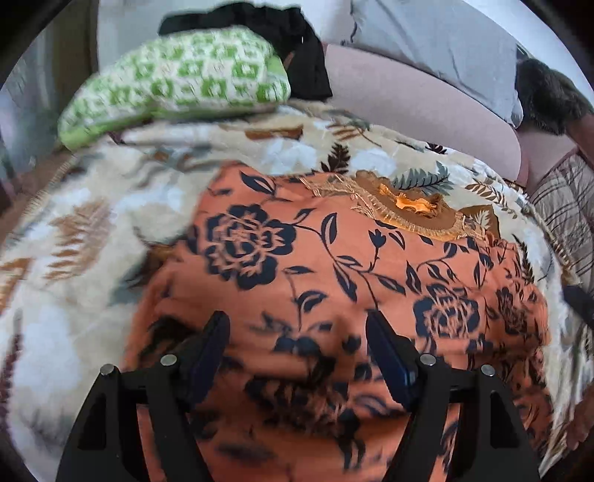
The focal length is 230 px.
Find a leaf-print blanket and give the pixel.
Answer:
(74,260)

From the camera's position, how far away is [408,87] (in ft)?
1.20

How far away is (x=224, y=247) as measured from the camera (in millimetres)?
162

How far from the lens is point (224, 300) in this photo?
0.14m

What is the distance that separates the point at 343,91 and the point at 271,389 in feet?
1.69

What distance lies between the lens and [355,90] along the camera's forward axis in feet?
1.24

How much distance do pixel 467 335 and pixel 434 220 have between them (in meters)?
0.17

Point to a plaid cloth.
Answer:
(564, 215)

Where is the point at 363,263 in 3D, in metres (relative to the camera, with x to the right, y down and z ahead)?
(0.056, 0.007, 0.184)

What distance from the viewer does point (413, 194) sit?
27.9cm

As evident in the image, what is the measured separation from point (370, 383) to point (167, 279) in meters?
0.16

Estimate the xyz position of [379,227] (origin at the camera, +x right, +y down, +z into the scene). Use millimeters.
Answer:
(83, -28, 214)

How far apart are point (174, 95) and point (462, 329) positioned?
1.607 feet

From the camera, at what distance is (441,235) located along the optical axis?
244mm

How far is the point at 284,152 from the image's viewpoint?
286 millimetres

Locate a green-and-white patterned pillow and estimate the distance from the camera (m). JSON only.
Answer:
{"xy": [178, 82], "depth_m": 0.258}

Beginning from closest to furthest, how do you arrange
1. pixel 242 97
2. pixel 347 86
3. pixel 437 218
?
pixel 437 218
pixel 242 97
pixel 347 86

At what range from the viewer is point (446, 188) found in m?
0.32

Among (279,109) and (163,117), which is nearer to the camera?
(163,117)

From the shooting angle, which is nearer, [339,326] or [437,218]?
[339,326]

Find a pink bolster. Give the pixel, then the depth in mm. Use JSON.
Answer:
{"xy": [427, 111], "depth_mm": 380}
